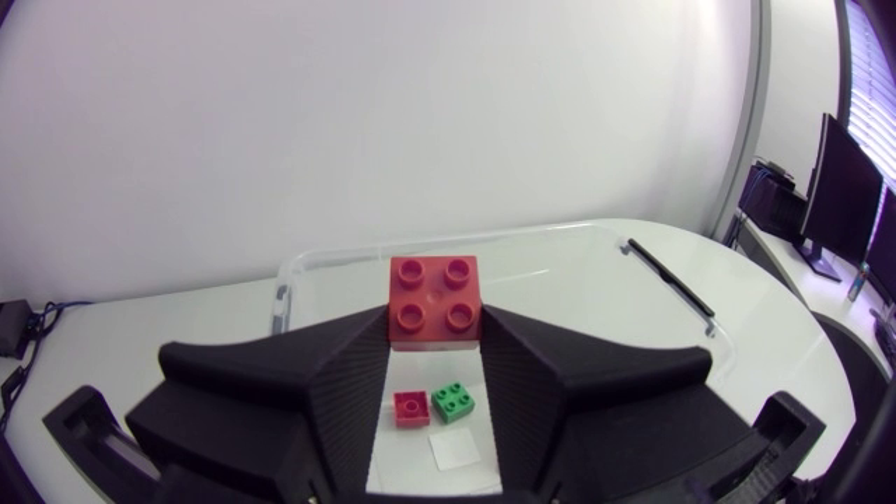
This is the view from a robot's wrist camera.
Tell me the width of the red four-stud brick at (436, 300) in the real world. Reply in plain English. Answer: Best guess: 0.031 metres.
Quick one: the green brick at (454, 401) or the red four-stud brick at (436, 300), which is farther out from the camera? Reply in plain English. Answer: The green brick is the more distant one.
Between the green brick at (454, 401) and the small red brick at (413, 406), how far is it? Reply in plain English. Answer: That's roughly 0.039 metres.
